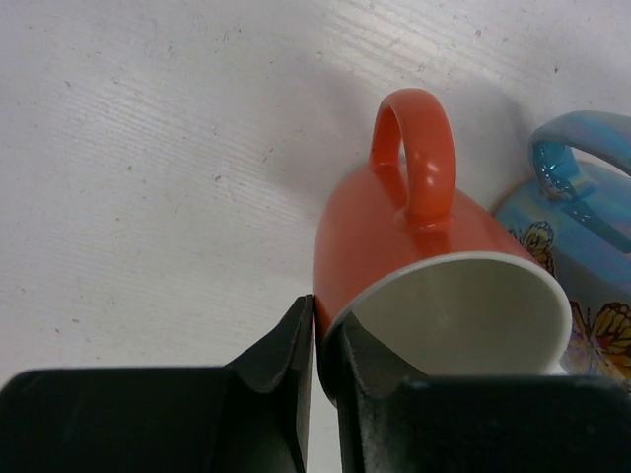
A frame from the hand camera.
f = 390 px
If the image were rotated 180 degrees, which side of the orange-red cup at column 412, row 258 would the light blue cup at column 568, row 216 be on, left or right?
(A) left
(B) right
A
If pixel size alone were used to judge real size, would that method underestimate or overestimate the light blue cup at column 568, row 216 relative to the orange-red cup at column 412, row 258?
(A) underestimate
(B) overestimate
A
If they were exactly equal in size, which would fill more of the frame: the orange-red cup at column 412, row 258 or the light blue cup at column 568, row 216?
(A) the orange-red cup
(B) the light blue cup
A
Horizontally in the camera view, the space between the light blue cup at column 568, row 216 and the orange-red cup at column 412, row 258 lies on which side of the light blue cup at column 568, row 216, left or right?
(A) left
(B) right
A
